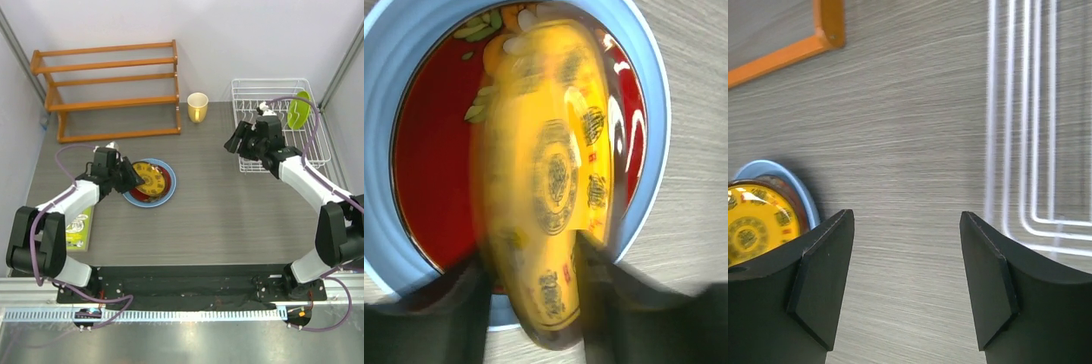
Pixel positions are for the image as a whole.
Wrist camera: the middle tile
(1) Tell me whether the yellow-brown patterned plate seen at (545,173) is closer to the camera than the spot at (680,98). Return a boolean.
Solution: true
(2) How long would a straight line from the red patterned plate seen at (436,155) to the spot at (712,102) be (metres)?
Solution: approx. 0.244 metres
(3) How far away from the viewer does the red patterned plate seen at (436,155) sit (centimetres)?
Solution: approx. 15.8 centimetres
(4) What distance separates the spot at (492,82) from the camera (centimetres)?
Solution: approx. 16.8 centimetres
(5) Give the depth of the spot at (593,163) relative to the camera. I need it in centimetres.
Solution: approx. 15.2 centimetres
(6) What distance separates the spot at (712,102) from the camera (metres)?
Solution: approx. 0.295 metres
